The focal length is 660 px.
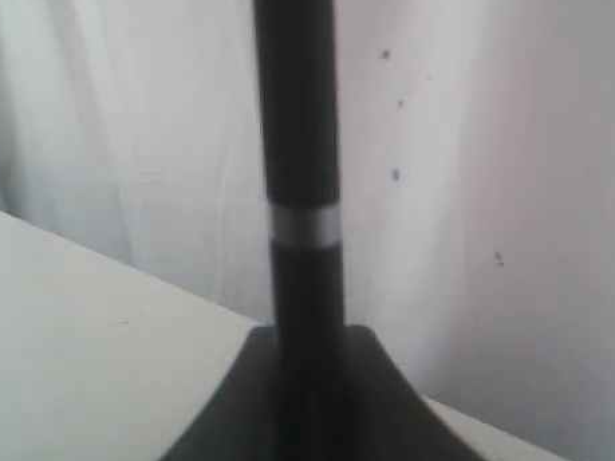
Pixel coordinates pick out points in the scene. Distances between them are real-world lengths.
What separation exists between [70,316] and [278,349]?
2.111 ft

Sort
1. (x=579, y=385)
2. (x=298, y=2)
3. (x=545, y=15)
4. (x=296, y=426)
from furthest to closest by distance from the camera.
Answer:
(x=579, y=385), (x=545, y=15), (x=296, y=426), (x=298, y=2)

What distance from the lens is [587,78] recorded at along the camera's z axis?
17.39 inches

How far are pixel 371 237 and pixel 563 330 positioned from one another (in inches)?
7.57

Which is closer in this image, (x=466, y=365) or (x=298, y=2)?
(x=298, y=2)

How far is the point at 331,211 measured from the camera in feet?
0.281

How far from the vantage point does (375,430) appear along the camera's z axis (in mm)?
84

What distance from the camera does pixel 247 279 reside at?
2.683 feet

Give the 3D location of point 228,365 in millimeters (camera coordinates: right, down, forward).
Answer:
(-70, 119, 592)

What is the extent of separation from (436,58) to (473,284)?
0.631 feet

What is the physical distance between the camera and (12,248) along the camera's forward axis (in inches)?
35.07

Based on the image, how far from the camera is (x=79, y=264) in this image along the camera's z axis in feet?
2.709

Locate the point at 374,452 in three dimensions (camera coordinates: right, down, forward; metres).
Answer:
(0.008, 0.026, 0.080)

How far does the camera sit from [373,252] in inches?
25.29

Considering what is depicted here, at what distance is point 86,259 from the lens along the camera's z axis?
0.837m

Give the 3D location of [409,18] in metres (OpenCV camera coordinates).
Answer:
(0.082, -0.172, 0.530)

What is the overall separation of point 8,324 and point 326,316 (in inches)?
26.89

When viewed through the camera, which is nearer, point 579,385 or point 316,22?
point 316,22

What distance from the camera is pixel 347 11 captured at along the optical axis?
1.885 feet

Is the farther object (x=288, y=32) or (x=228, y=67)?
(x=228, y=67)

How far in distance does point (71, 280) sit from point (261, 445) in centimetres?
74.9

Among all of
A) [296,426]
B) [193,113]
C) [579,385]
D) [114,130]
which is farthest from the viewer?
[114,130]
